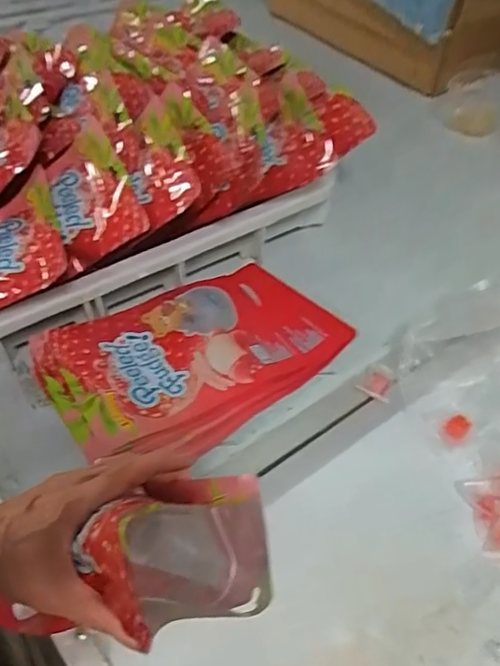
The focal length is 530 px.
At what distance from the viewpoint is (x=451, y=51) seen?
892 mm

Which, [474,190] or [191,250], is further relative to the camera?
[474,190]

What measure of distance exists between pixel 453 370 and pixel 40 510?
0.402 m

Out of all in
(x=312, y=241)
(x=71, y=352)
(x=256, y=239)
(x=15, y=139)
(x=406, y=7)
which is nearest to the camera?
(x=71, y=352)

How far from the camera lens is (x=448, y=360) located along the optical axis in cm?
53.1

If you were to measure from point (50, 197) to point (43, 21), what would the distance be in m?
0.838

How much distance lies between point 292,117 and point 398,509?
1.426ft

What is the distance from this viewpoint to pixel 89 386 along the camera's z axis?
0.483 m

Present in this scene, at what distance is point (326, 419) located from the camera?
0.495 meters

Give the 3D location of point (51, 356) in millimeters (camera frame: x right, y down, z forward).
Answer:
(-191, 29, 498)

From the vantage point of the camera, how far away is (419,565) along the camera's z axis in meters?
0.396

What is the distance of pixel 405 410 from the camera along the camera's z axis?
19.67 inches

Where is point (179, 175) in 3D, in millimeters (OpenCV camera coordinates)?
(-70, -133, 536)

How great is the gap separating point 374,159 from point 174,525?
640 mm

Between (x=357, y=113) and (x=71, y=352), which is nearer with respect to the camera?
(x=71, y=352)

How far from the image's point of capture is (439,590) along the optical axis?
15.08 inches

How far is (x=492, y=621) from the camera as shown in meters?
0.367

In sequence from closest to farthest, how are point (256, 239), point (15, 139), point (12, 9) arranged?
point (15, 139)
point (256, 239)
point (12, 9)

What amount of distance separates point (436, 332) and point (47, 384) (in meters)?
0.366

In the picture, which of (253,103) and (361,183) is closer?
(253,103)

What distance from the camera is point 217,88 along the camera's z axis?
683 millimetres

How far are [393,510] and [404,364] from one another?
0.145 m

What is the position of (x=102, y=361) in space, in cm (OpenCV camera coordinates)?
(-14.4, 3.4, 50.4)
